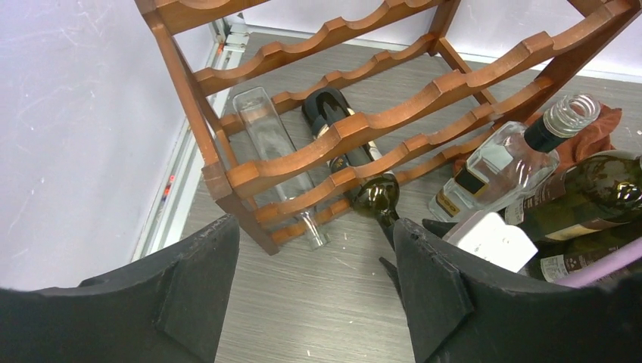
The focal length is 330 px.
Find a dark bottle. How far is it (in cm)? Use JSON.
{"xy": [587, 200], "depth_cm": 32.6}
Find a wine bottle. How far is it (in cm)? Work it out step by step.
Pixel: (513, 162)
Endpoints: (493, 133), (538, 184)
Size in the image = √((538 - 493)² + (184 - 133)²) = 68 px
Real size ≈ 6.6 cm
Distance = focal length × real size / size in the image = 330 × 6.6 / 68 = 32.0 cm
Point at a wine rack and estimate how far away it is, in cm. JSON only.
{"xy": [235, 183], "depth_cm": 24.4}
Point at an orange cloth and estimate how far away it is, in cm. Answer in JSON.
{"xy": [589, 143], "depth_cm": 48.3}
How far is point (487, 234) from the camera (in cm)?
22.7
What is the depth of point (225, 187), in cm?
23.8
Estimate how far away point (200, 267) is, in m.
0.102
